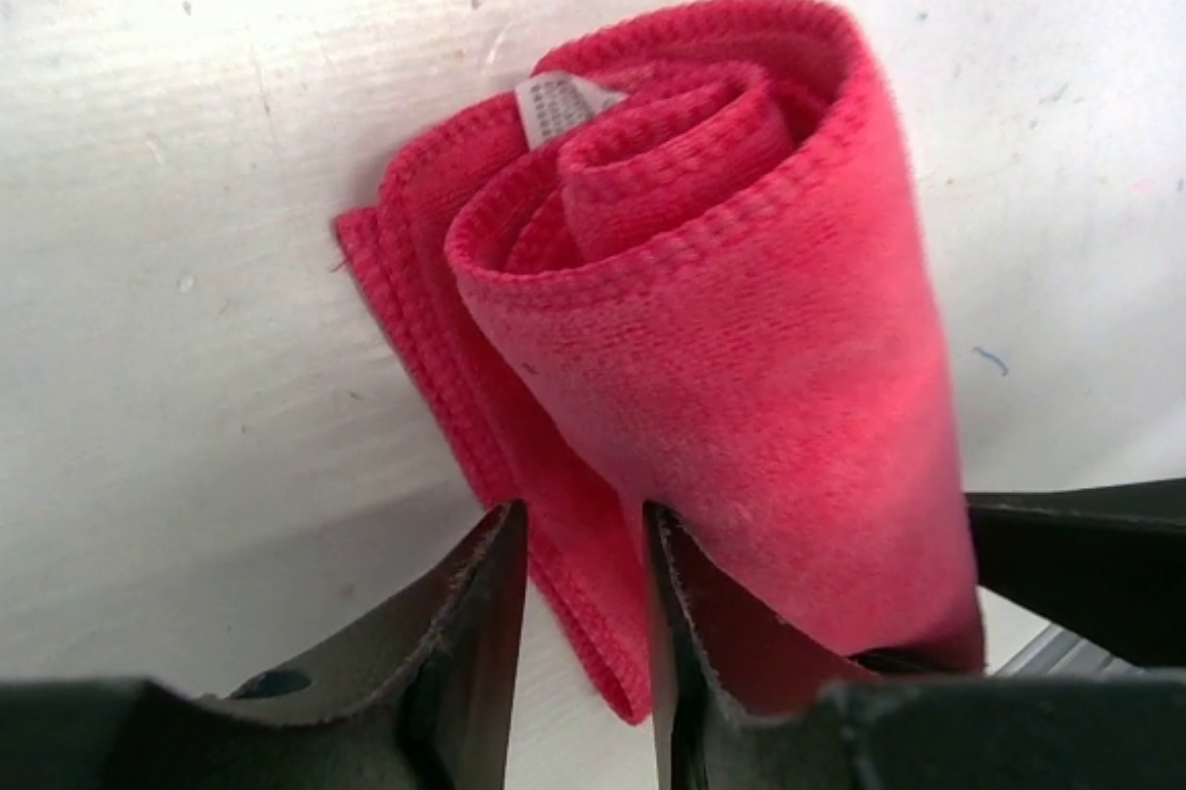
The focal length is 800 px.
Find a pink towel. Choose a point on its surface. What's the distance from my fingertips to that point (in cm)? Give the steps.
Where the fingertips would meet: pixel (586, 510), depth ≈ 14.8 cm
Pink towel: pixel (665, 304), depth ≈ 10.8 cm
Ahead = object depth − fingertip depth = 10.8 − 14.8 = -4.0 cm
Right of the fingertips ≈ 1.3 cm
Down from the fingertips ≈ -3.4 cm
Total distance = √(ahead² + right² + down²) = √((-4.0)² + 1.3² + (-3.4)²) = 5.4 cm
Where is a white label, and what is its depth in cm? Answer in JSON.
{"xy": [557, 103], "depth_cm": 13.9}
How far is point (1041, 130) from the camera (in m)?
0.26
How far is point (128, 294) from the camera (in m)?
0.13
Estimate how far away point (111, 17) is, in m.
0.12
